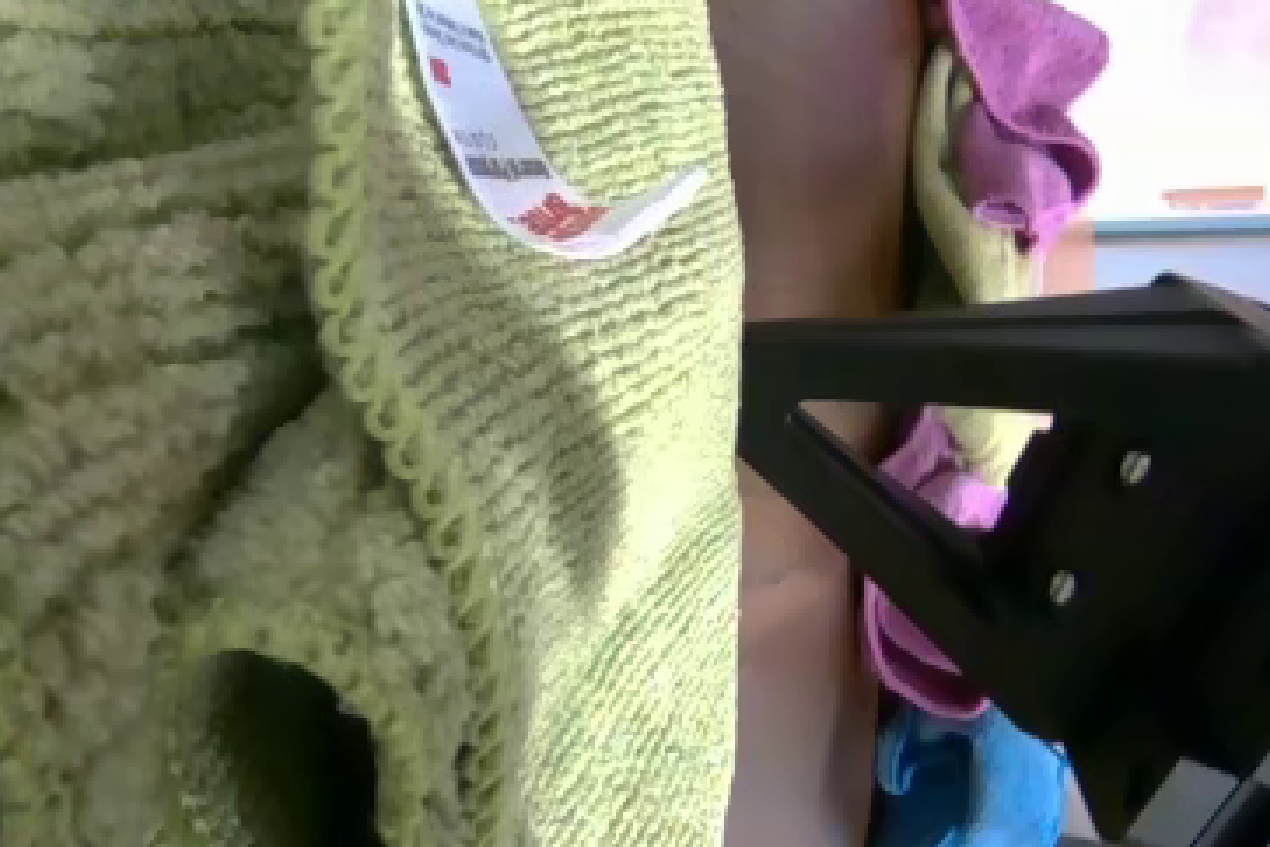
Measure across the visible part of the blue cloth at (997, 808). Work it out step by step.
Physical size ≈ 7.8 cm
Endpoints: (879, 808), (1061, 808)
Size in pixels = 1061 - 879 = 182 px
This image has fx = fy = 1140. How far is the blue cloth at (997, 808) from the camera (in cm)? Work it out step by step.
Distance from the camera = focal length · physical size / size in pixels = 1140 · 7.8 / 182 = 48.9 cm
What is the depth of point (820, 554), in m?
0.394
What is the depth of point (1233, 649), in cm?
15.9
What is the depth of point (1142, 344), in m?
0.157
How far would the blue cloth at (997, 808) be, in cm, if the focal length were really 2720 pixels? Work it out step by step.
Distance from the camera = focal length · physical size / size in pixels = 2720 · 7.8 / 182 = 116.6 cm
